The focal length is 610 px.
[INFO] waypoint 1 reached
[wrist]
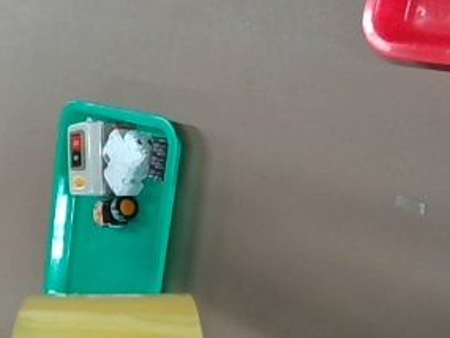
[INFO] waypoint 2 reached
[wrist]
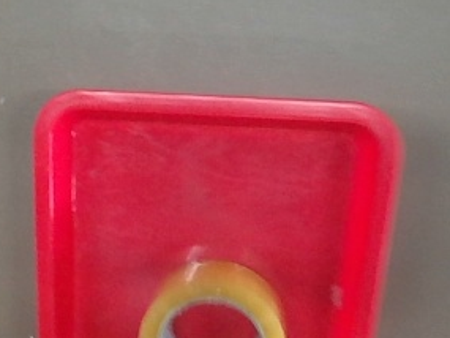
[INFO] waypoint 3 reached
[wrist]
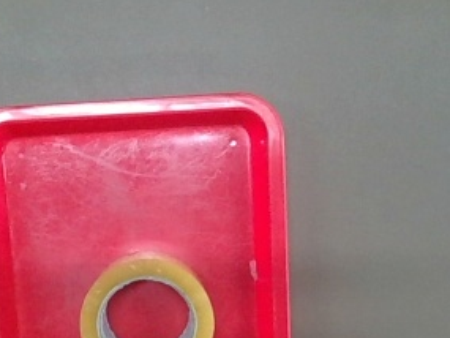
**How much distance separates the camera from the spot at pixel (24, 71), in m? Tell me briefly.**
I'd estimate 0.530 metres.

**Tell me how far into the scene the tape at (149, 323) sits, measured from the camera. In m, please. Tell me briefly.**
It's 0.542 metres away.

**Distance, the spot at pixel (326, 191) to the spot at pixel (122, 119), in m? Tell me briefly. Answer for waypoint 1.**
That's roughly 0.311 metres.

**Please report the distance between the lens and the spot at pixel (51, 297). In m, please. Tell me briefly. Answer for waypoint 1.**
0.174 metres from the camera.

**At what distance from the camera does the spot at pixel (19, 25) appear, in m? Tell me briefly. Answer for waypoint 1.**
Approximately 1.053 metres.

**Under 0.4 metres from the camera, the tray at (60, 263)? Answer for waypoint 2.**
nope

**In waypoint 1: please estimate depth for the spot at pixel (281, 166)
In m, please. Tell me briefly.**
I'd estimate 0.658 metres.

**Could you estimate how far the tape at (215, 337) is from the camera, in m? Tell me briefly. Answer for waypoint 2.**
The camera is 0.505 metres from the tape at (215, 337).

